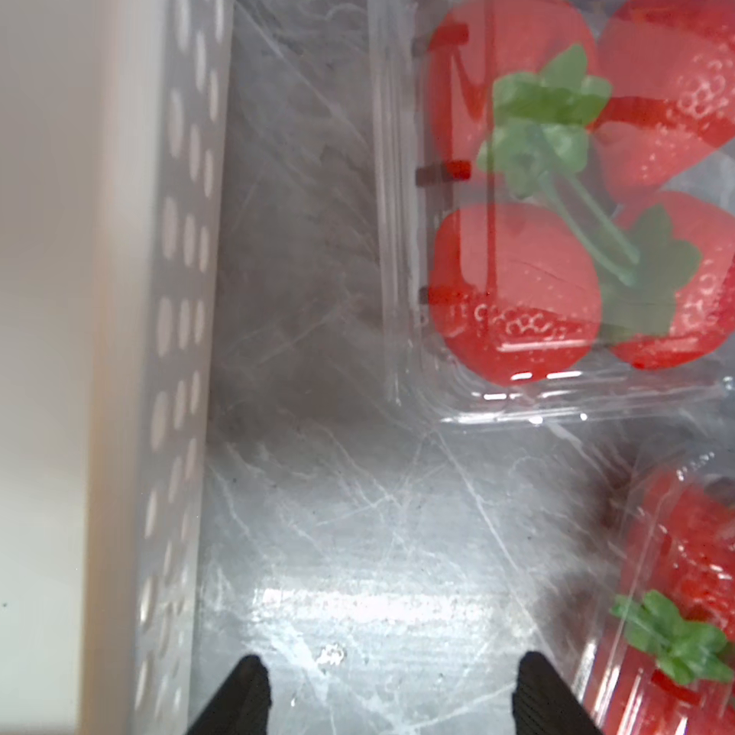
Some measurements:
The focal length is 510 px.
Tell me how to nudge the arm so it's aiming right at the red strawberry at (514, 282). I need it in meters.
right 0.025 metres / up 0.059 metres
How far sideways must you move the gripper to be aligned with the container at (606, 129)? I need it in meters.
right 0.043 metres
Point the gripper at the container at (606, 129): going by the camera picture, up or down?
up
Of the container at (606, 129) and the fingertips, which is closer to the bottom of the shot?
the fingertips
